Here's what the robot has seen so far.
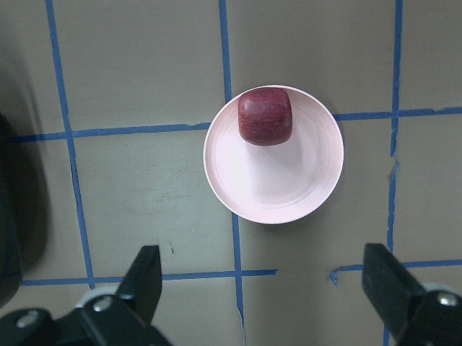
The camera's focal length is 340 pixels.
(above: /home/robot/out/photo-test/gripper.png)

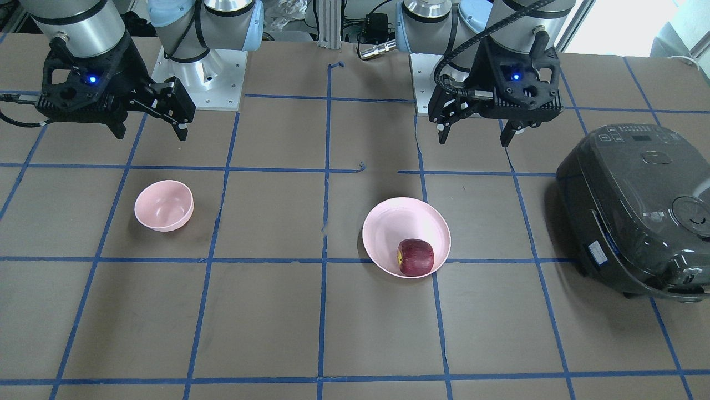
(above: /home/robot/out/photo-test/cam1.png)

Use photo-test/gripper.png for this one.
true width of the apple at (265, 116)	2.6in
